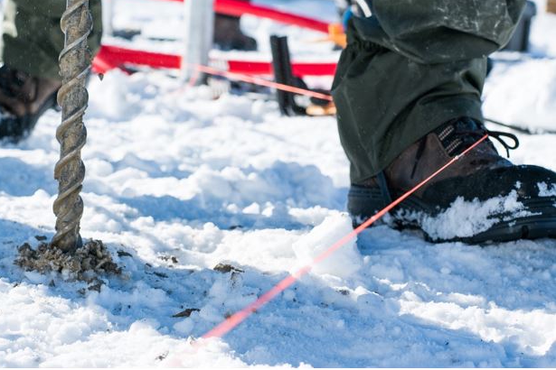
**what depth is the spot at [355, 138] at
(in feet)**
6.3 ft

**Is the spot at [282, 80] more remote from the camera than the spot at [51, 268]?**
yep

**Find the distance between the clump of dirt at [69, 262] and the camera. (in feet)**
5.2 ft

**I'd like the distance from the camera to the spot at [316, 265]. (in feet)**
5.5 ft

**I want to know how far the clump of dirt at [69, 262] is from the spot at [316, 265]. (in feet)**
1.1 ft

